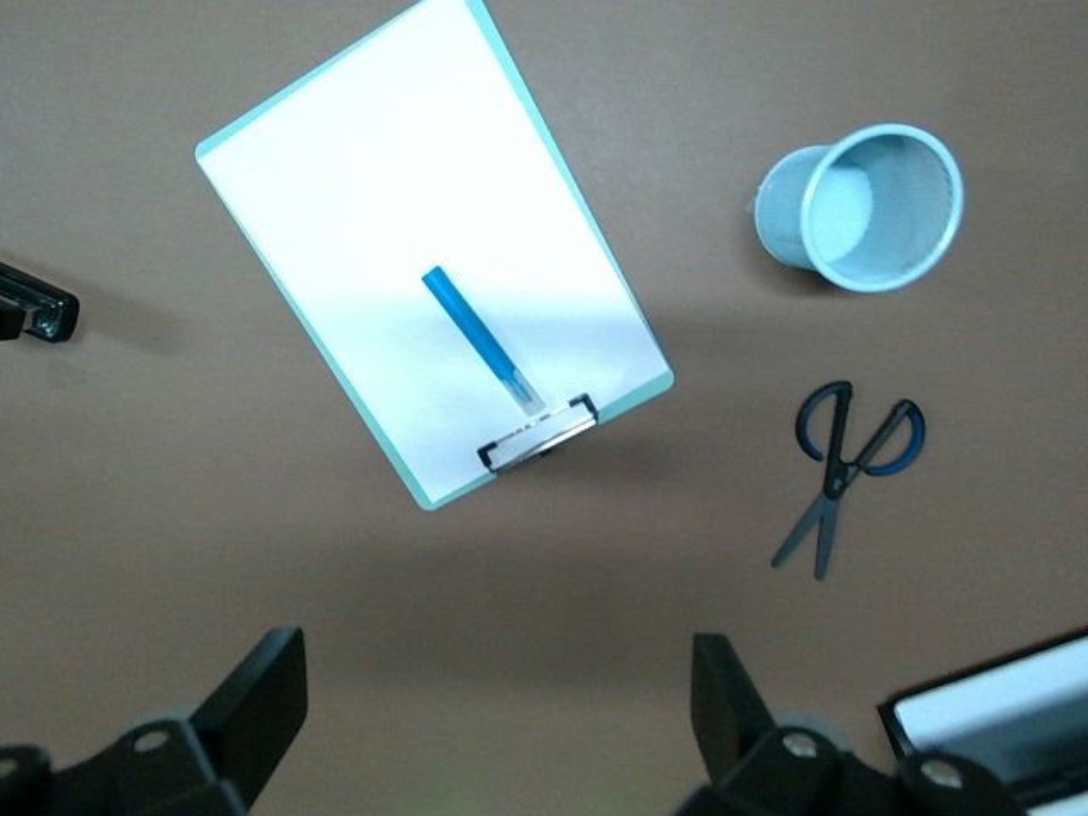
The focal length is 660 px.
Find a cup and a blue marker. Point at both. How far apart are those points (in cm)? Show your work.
Cup: pixel (862, 211), depth ~ 44.8 cm
Blue marker: pixel (436, 279), depth ~ 46.3 cm
Difference across the image ~ 29.8 cm
Depth difference = 46.3 - 44.8 = 1.5 cm
Straight-line distance = sqrt(difference across the image**2 + depth difference**2) = sqrt(29.8**2 + 1.5**2) = 29.8 cm
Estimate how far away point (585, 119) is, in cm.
44.5
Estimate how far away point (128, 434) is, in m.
0.509
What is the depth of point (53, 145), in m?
0.452
